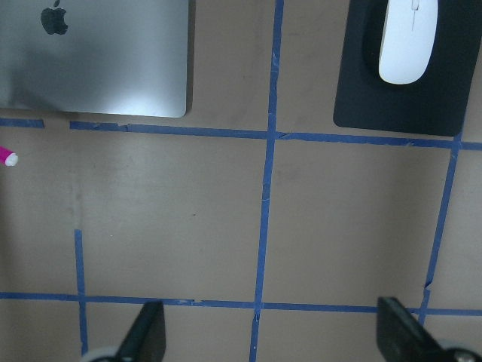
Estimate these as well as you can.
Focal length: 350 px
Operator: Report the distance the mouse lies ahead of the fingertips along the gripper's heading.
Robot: 25.5 centimeters.
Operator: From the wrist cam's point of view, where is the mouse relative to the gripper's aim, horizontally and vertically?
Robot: About 17.5 centimeters right and 21.2 centimeters up.
